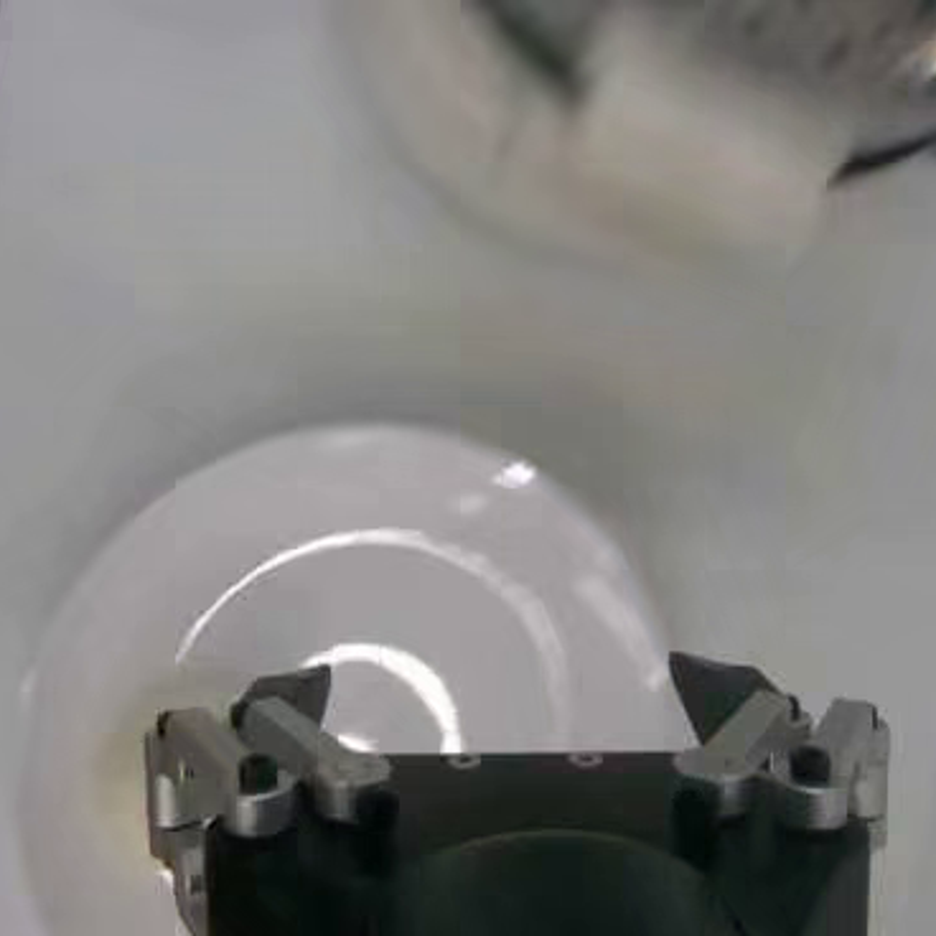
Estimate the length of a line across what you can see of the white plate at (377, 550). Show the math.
Actual span ≈ 28.5 cm
Edge pixels: (23, 756), (614, 544)
Span in pixels = √((614 - 23)² + (756 - 544)²) = 628 px
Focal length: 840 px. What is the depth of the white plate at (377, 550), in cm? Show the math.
Depth = focal length · actual span / span in pixels = 840 · 28.5 / 628 = 38.1 cm
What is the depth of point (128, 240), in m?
0.377
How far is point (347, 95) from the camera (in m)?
0.400
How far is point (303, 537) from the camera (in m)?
0.392
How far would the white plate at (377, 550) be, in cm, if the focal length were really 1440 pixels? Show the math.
Depth = focal length · actual span / span in pixels = 1440 · 28.5 / 628 = 65.4 cm
